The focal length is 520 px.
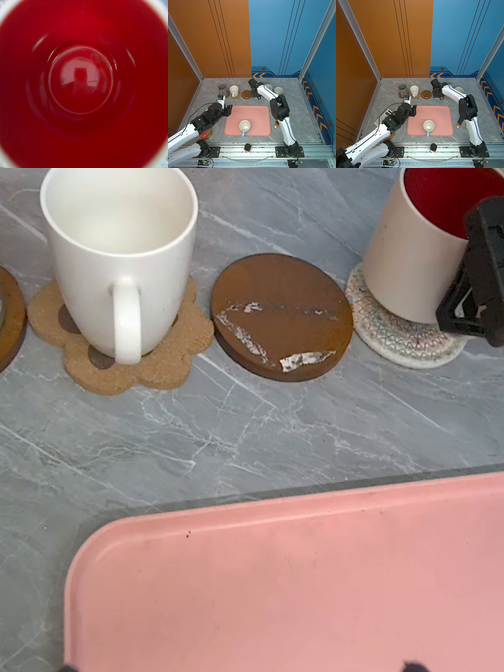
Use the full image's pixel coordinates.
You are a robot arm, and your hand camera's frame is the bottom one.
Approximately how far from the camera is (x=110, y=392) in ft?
1.104

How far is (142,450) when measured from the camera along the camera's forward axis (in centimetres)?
32.5

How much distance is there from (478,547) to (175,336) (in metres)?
0.238

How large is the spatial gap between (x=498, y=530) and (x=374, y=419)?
103 millimetres

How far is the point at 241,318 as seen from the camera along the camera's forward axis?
37.6 centimetres

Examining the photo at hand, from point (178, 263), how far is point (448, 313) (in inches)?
7.21

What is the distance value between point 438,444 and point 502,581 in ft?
0.296

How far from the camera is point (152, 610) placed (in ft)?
0.916

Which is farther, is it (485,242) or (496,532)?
(496,532)

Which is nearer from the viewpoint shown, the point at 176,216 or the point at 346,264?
the point at 176,216

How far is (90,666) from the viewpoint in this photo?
262 millimetres

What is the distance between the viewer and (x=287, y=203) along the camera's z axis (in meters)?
0.465

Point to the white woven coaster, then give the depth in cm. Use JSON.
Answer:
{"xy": [394, 341], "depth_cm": 39.9}

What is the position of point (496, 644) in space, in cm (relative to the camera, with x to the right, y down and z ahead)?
(13.9, 12.0, 30.7)

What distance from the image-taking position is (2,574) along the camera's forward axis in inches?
10.92

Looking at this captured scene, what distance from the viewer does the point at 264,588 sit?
29.6 cm

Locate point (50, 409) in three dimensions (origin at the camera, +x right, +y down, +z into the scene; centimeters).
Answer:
(-12.8, -0.7, 32.7)

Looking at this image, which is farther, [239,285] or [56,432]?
[239,285]
